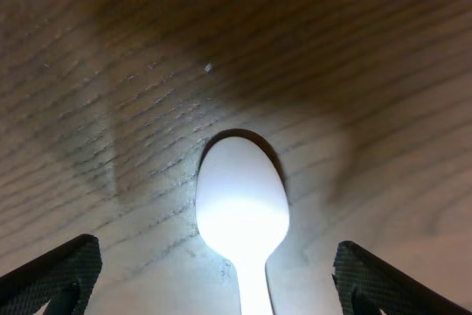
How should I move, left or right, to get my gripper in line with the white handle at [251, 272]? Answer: right
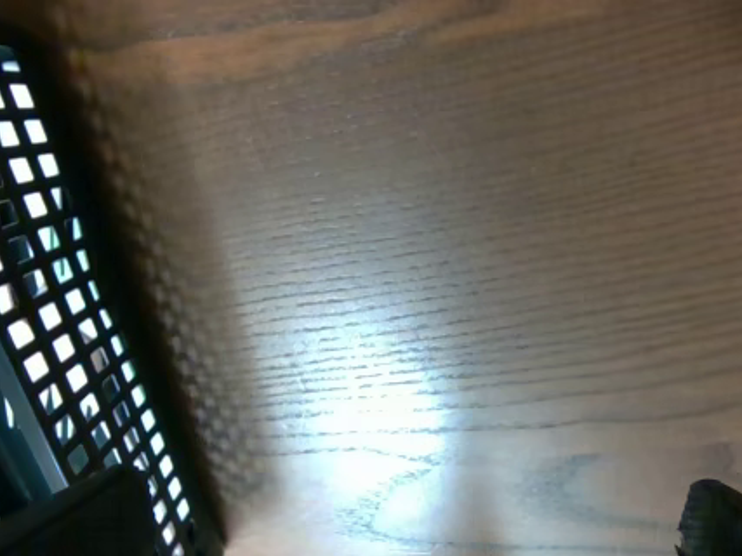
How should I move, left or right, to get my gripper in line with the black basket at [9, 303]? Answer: left
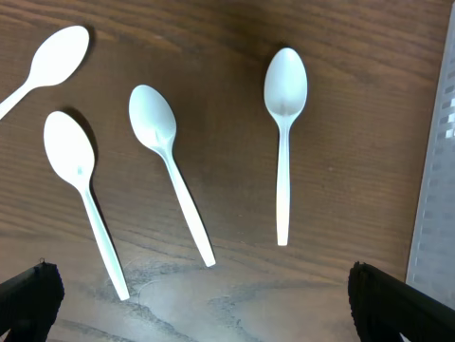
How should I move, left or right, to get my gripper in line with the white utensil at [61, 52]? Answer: left
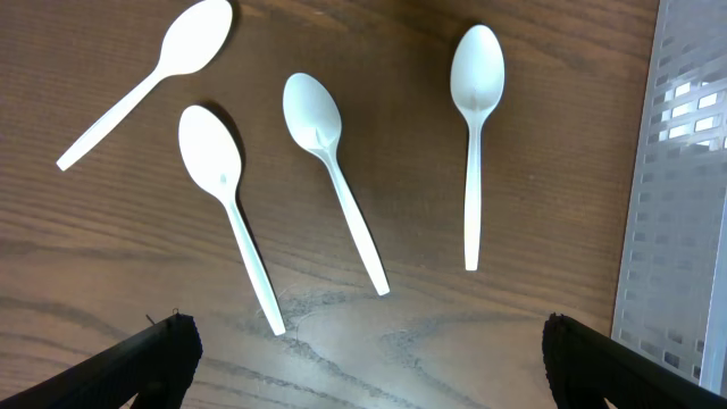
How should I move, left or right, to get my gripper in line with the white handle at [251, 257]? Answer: left
